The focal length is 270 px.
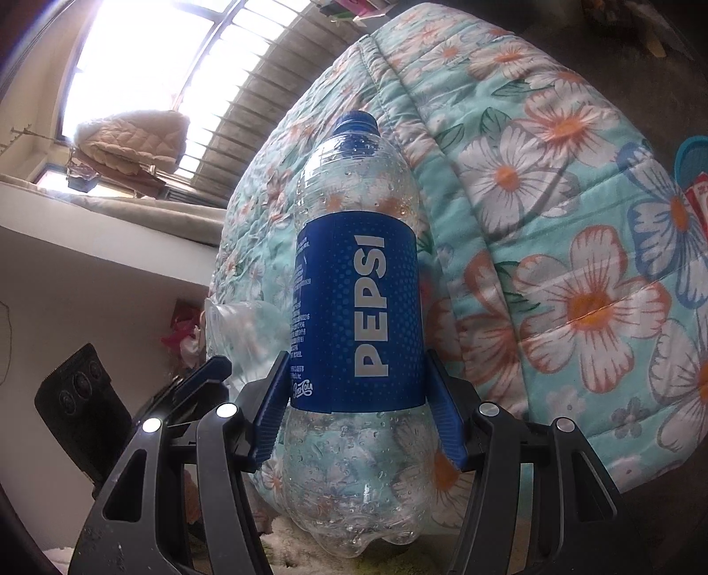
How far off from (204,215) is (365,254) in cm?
167.6

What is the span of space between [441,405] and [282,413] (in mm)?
62

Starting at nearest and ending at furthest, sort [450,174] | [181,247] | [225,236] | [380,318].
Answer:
[380,318] < [450,174] < [225,236] < [181,247]

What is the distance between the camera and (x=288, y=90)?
168.1cm

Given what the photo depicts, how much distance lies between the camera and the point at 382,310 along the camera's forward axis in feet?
0.333

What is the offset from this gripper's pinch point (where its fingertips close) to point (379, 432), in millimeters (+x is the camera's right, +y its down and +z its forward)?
(9, 44, 11)

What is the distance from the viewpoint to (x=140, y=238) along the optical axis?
106.8 centimetres

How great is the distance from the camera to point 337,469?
151 mm

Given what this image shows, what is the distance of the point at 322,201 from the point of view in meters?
0.116

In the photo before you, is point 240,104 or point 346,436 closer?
point 346,436

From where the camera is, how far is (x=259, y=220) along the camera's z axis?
35.9 centimetres

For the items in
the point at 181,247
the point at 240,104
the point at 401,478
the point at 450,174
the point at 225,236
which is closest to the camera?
the point at 401,478

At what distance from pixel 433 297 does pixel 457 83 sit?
6.75 inches

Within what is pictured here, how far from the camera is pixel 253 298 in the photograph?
0.981 feet

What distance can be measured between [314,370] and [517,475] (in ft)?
0.247

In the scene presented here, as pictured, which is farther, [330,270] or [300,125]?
[300,125]

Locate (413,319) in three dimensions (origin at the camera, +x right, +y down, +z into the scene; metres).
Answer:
(0.022, 0.011, 0.109)

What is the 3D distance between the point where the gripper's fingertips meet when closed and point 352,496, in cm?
9.4

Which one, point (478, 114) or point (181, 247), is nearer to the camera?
point (478, 114)

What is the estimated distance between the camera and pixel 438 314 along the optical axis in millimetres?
132

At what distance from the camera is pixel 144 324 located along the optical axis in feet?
3.910

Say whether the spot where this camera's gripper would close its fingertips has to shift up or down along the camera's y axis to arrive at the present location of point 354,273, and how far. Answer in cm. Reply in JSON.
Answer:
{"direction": "up", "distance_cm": 4.3}

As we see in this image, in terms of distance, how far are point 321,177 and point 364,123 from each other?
0.063 m

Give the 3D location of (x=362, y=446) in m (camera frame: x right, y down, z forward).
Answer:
(0.001, 0.094, 0.146)

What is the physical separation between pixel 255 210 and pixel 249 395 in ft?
1.177

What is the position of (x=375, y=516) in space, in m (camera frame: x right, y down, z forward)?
(0.009, 0.137, 0.123)

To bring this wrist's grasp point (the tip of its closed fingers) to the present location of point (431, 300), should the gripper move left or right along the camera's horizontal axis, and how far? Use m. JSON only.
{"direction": "right", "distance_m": 0.035}
